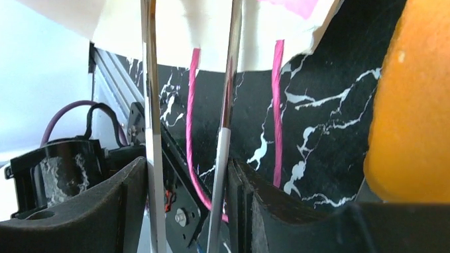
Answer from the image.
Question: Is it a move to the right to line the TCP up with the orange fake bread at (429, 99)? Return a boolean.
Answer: true

